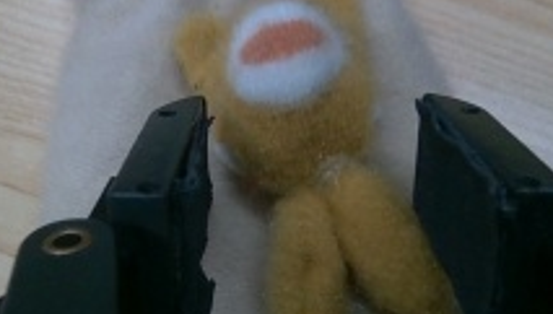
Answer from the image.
What distance separates the tan bear near (299,128) from the camera? Give it in centimeters. A rough figure will do. Return JSON.
Answer: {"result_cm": 10}
dist pixel (159,253) to pixel (198,22)? Give it in centimeters. A rough figure will do. Return JSON.
Answer: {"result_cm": 5}
Which of these two is further from the camera: pixel (281,304), pixel (159,253)? Return JSON.
Answer: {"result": "pixel (281,304)"}
What is the depth value of pixel (333,188)? Give it in centimeters. A rough figure will do. Return JSON.
Answer: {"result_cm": 10}
I'd like to know the distance between the tan bear near (299,128) and pixel (281,304). Give it in centimeters. A rough figure will do. Return JSON.
Answer: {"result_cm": 3}
